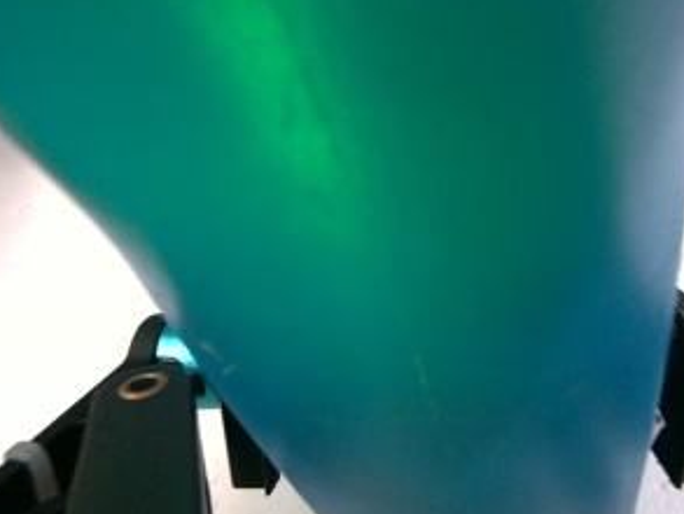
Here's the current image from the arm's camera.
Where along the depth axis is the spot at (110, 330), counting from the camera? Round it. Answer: Around 23 centimeters
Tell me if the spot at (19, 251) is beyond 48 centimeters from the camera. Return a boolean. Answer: False
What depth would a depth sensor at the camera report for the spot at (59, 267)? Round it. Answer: Around 28 centimeters
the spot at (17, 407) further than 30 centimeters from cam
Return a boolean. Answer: False
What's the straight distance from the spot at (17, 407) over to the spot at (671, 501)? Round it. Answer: Around 23 centimeters
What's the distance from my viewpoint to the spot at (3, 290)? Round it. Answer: Around 28 centimeters
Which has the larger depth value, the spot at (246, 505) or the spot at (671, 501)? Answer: The spot at (246, 505)
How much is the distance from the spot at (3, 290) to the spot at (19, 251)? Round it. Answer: Around 3 centimeters
